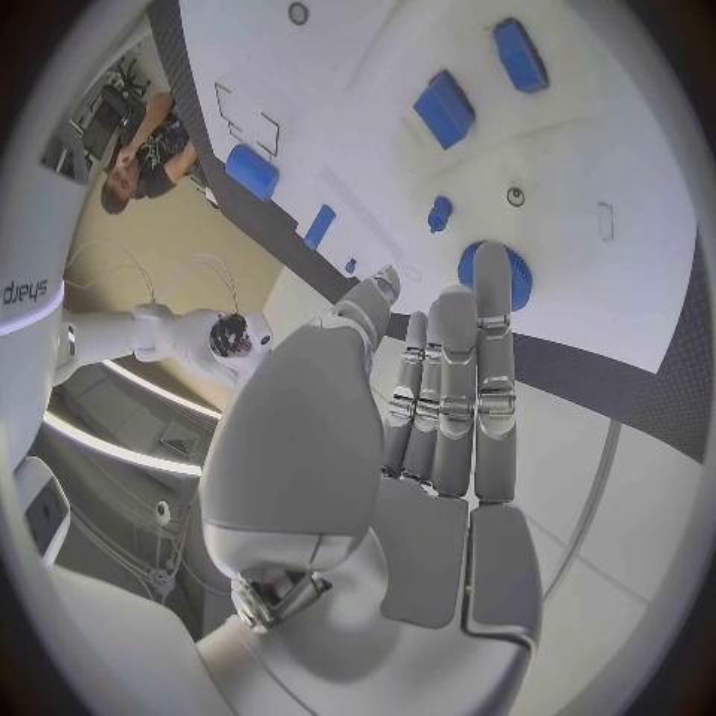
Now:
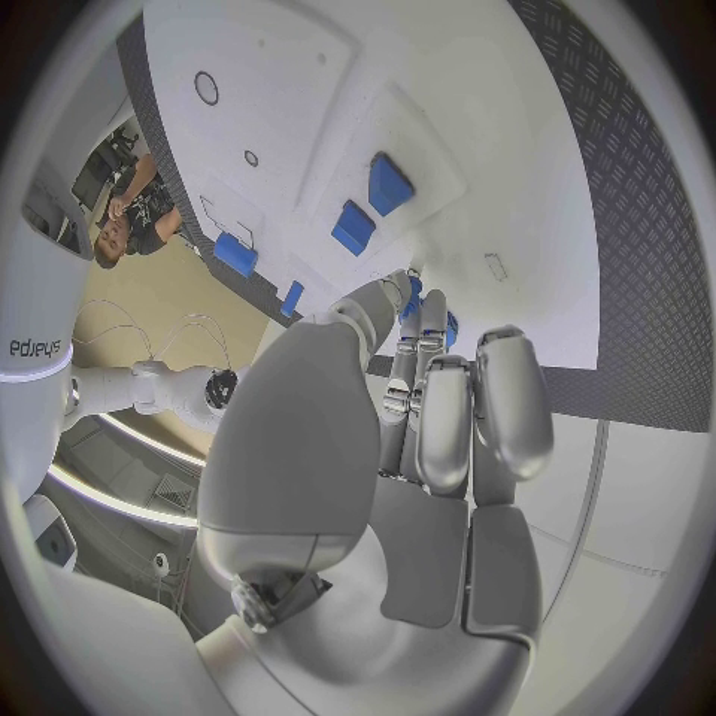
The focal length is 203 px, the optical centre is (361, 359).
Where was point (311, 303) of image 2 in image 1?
[342, 237]
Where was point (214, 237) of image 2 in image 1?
[225, 156]
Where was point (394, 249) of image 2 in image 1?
[483, 165]
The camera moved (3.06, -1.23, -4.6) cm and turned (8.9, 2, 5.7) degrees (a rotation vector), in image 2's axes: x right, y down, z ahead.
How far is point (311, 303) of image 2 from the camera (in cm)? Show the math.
In image 1: (342, 237)
Lens distortion: too large to triangulate
Depth by eye ~ 29.1 cm
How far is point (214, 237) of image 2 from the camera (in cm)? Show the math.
In image 1: (225, 156)
Lens distortion: too large to triangulate
Depth by eye ~ 27.0 cm
